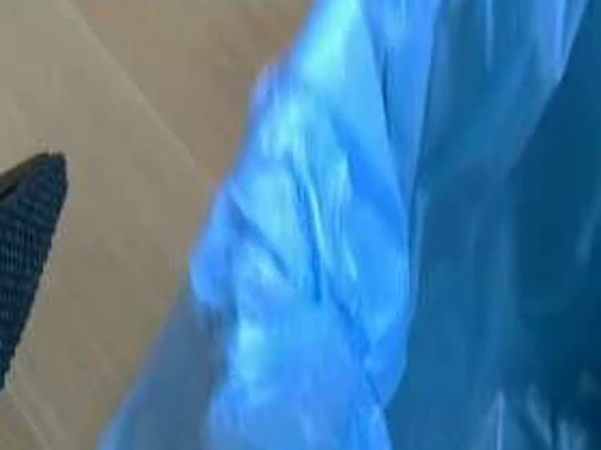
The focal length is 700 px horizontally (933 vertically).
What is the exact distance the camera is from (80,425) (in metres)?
0.347

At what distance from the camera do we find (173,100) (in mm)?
424

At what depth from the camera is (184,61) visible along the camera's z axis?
436 millimetres

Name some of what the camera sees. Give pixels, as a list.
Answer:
- trash bin [530,233]

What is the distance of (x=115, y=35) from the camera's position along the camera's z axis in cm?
44.1

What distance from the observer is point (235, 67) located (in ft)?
1.433

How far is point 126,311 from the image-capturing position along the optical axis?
1.220 feet

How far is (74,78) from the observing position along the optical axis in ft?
1.402

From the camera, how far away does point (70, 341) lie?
0.364 metres
